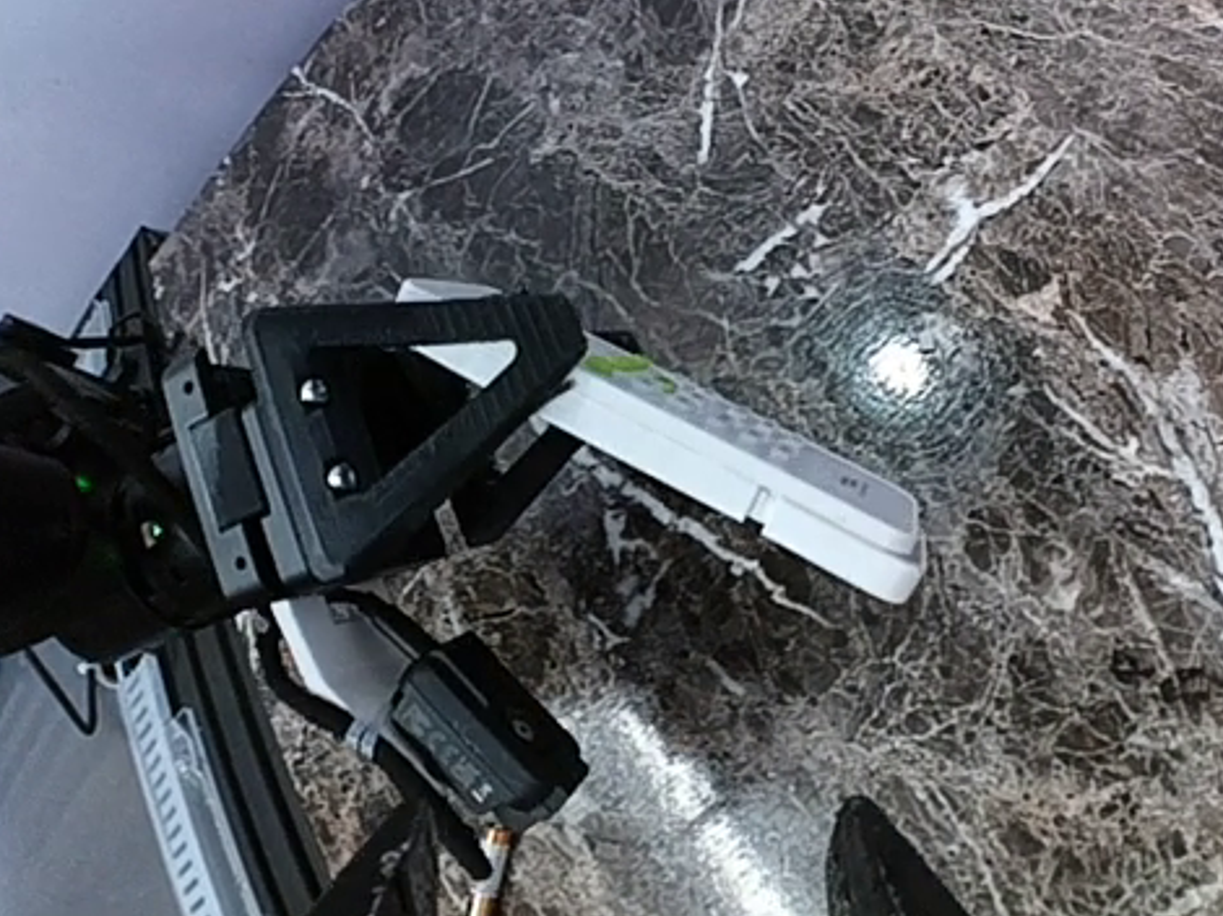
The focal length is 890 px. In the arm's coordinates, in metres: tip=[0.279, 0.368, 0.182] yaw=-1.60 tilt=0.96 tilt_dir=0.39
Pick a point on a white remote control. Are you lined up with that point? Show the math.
White remote control: at (828, 511)
Going straight down, the gripper lands at: (937, 773)
Gap right in the image ≈ -0.002 m
Gap up in the image ≈ 0.060 m
Image right, in the arm's axes = (cos(yaw), sin(yaw)) = (cos(-1.60), sin(-1.60)) = (-0.029, -1.000)
Image up, in the arm's axes = (-sin(yaw), cos(yaw)) = (1.000, -0.029)
Move = gap right × image right + gap up × image up = -0.002 × (-0.029, -1.000) + 0.060 × (1.000, -0.029) = (0.060, 0.000) m
Target = tip + move = (0.279, 0.368) + (0.060, 0.000) = (0.339, 0.368) m
Length of the move = √(0.060² + 0.000²) = 0.060 m
Lined up (within 0.02 m)? 0.060 ≥ 0.02, so no
